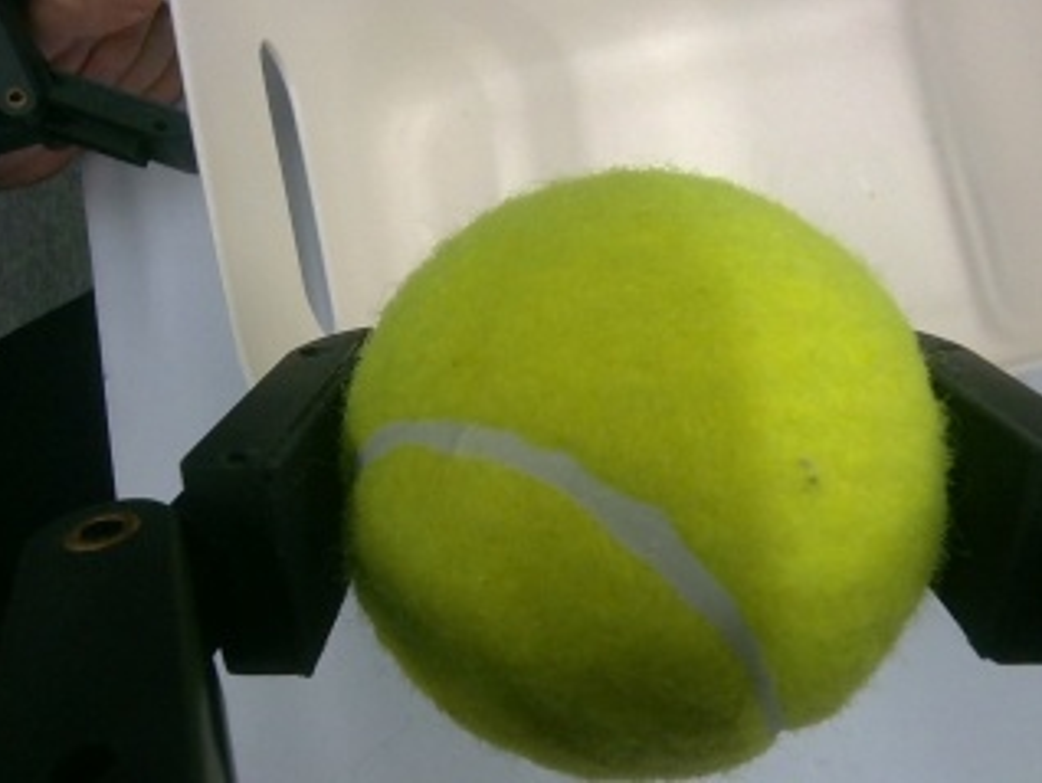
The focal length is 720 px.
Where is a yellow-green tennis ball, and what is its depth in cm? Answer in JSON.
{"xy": [643, 430], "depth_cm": 6.4}
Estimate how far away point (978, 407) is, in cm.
8.2
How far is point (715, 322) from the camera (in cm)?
6.8
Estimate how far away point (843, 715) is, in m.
0.264
